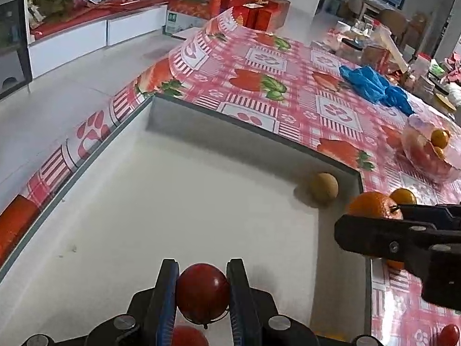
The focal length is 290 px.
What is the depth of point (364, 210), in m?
0.131
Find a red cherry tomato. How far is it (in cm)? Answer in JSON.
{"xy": [204, 293], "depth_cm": 10.2}
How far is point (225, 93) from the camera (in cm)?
35.2
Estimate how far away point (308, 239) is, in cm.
21.8
